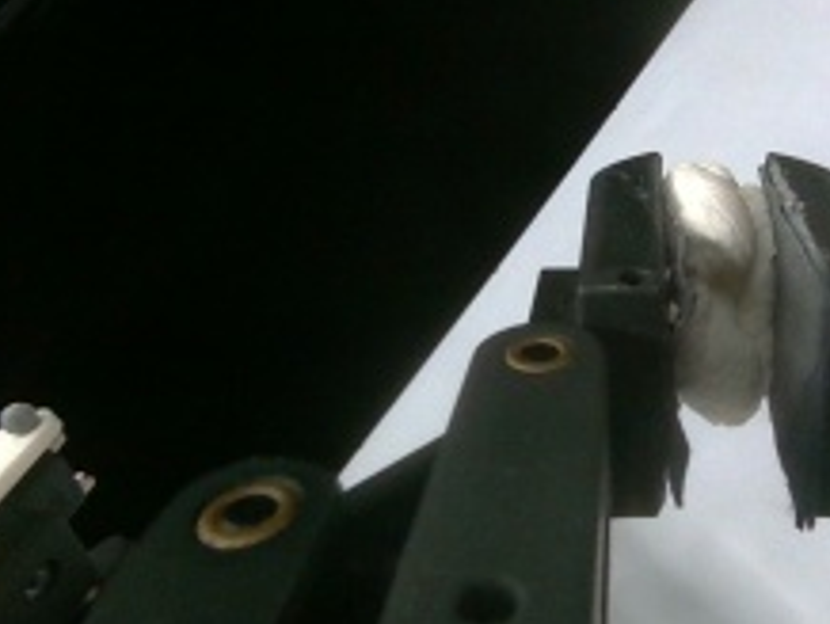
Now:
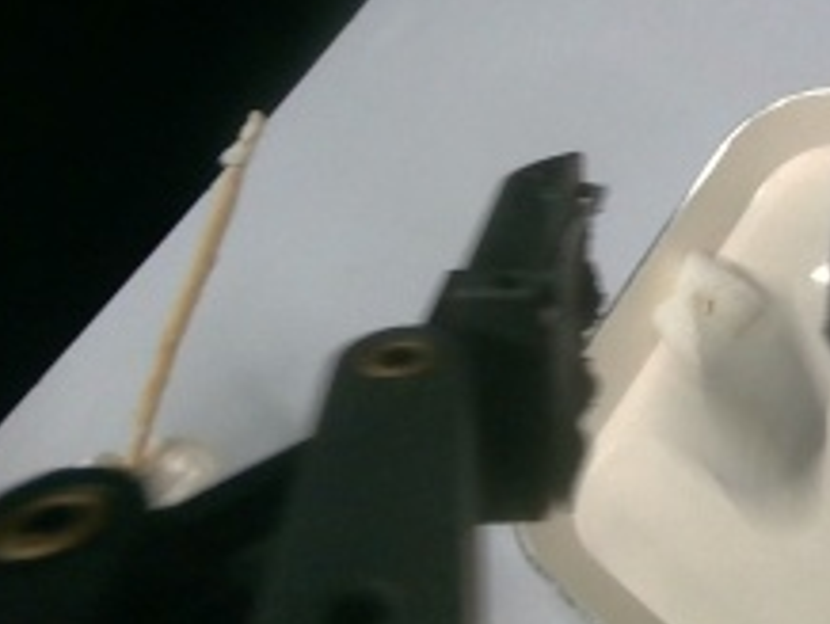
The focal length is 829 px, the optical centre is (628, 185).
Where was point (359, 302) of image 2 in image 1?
hidden
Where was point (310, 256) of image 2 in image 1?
hidden
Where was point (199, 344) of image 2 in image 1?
hidden
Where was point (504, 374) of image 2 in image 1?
on the gripper
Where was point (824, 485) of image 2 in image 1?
out of view
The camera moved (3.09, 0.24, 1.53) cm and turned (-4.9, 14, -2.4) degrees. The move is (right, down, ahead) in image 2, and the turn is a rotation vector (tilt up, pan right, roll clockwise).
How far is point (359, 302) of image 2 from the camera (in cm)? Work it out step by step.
In image 1: hidden, so can't triangulate
Depth by eye ≈ 32.3 cm
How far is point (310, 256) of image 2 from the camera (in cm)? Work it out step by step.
In image 1: hidden, so can't triangulate
Depth by eye ≈ 36.0 cm
